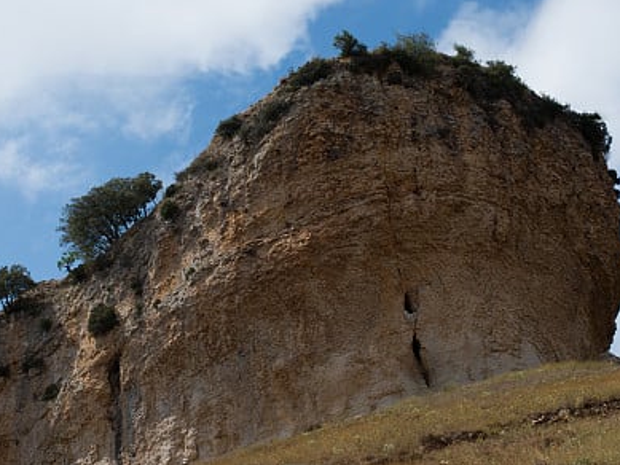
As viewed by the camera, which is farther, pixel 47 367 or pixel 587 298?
pixel 47 367

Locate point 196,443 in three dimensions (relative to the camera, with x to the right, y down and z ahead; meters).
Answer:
(-3.31, 6.17, 29.26)

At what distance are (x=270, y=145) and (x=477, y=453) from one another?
17.2 m

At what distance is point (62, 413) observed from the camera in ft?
115

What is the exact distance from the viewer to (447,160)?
98.7ft

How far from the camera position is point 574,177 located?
32792 mm

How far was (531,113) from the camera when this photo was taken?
3319 centimetres

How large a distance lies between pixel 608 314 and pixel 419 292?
8.12 m

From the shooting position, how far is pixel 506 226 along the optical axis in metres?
30.0

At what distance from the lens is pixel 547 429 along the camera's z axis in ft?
57.5

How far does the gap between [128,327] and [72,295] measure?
582 cm

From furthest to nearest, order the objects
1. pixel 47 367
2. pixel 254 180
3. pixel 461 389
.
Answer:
pixel 47 367 → pixel 254 180 → pixel 461 389

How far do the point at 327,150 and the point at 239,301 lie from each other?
208 inches

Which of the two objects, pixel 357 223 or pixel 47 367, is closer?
pixel 357 223

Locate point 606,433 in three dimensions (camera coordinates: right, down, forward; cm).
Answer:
(380, 258, 1289)

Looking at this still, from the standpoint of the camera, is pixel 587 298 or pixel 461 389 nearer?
pixel 461 389

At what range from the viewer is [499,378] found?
2588 cm

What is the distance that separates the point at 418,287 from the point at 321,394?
4230 millimetres

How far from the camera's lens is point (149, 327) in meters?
32.5

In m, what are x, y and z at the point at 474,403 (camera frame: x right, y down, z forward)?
(3.63, 3.79, 22.19)

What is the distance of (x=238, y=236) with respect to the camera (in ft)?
101

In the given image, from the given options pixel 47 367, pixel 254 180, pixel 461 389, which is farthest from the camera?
pixel 47 367

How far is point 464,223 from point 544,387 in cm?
802
